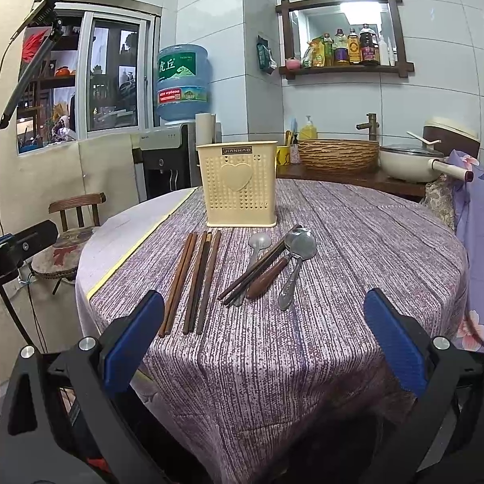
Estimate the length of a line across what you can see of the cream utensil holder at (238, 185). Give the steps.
True size: about 13.1 cm
Edge pixels: (202, 186), (275, 184)
Size in pixels = sqrt((275 - 202)^2 + (186 - 184)^2) = 73 px
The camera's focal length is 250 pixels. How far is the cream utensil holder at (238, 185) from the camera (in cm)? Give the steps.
Distance from the camera = focal length * true size / size in pixels = 250 * 13.1 / 73 = 44.9 cm
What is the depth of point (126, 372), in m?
0.066
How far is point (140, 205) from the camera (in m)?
0.635
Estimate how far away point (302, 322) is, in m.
0.217
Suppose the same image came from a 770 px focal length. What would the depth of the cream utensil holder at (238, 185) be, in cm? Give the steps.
Distance from the camera = focal length * true size / size in pixels = 770 * 13.1 / 73 = 138.2 cm
